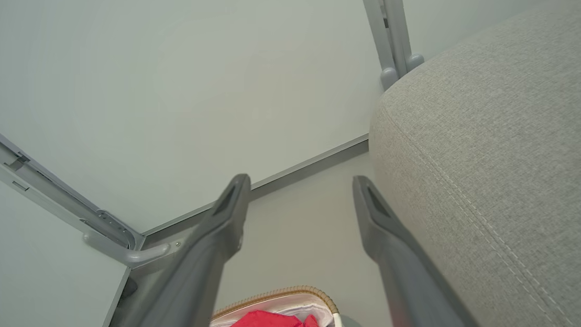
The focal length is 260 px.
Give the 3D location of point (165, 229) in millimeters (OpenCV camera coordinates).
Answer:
(-462, 244, 949)

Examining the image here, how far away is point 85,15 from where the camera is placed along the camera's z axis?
0.502 metres

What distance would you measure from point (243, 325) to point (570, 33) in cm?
57.6

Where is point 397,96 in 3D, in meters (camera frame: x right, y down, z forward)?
(0.150, -0.093, 0.357)

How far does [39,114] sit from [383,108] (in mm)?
800

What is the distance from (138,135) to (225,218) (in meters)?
0.716

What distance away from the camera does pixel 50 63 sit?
54.8cm

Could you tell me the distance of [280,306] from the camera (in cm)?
44.7

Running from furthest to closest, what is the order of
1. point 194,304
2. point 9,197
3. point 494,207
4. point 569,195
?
point 9,197
point 494,207
point 569,195
point 194,304

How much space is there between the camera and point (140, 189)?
31.11 inches

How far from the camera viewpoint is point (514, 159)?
202 mm

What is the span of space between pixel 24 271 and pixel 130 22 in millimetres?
601

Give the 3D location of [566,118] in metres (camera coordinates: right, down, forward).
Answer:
(0.219, -0.035, 0.193)

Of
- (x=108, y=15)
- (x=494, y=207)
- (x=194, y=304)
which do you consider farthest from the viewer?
(x=108, y=15)

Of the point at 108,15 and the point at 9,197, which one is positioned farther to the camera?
the point at 9,197

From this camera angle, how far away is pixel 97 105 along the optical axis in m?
0.620

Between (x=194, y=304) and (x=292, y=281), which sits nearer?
(x=194, y=304)

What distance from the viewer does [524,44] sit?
0.272 m

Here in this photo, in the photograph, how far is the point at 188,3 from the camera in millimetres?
512

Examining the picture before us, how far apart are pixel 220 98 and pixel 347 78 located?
12.57 inches

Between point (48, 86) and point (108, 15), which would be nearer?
point (108, 15)

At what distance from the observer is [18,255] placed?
0.554m

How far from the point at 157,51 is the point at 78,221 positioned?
1.757 feet
